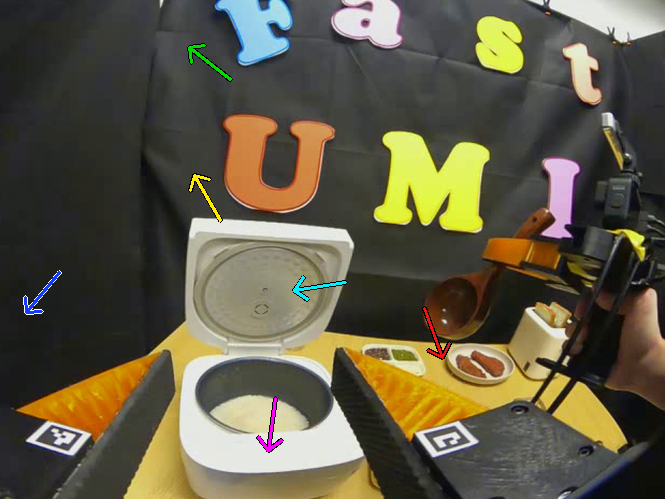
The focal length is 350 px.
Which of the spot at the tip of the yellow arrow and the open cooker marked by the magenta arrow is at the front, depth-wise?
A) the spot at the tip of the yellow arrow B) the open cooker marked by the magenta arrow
B
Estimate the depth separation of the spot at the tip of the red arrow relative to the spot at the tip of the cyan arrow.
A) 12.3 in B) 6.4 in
A
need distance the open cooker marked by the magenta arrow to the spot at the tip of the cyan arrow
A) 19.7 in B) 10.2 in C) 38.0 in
B
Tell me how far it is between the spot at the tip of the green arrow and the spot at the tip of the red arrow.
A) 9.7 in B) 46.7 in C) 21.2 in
B
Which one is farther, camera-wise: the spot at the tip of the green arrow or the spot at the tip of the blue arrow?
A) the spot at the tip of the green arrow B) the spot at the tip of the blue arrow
A
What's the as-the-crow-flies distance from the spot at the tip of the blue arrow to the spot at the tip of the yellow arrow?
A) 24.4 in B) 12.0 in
A
